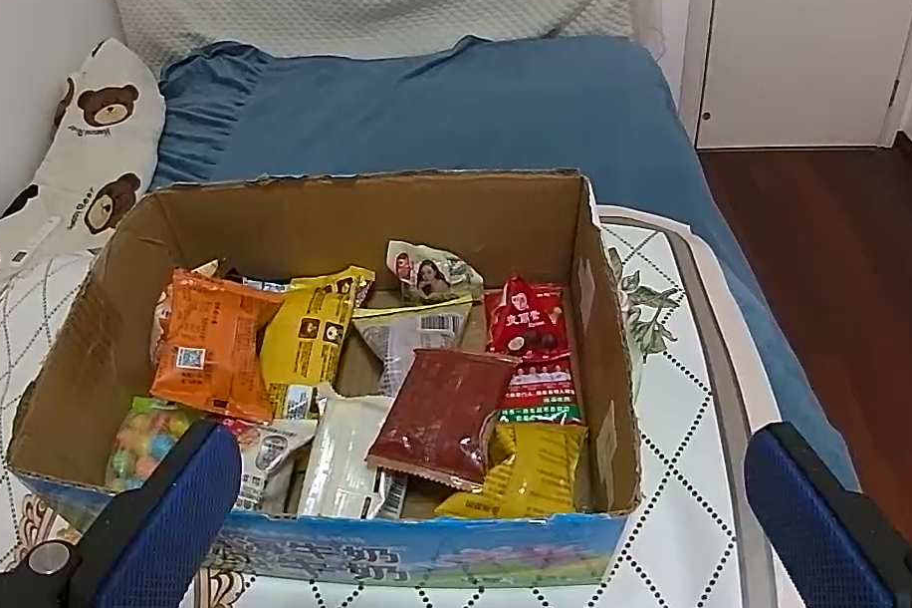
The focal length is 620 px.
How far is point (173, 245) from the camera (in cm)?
40.0
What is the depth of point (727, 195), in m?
1.592
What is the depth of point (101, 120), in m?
1.091
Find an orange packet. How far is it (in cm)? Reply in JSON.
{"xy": [209, 371], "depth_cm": 32.3}
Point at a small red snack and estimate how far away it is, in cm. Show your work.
Pixel: (447, 402)
Edge pixels: (395, 398), (493, 425)
Apparent size = √((493 − 395)² + (425 − 398)²) = 102 px
Real size ≈ 5.3 cm
Distance = focal length × real size ÷ apparent size = 620 × 5.3 ÷ 102 = 32.2 cm
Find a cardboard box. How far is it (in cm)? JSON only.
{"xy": [508, 222], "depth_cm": 39.0}
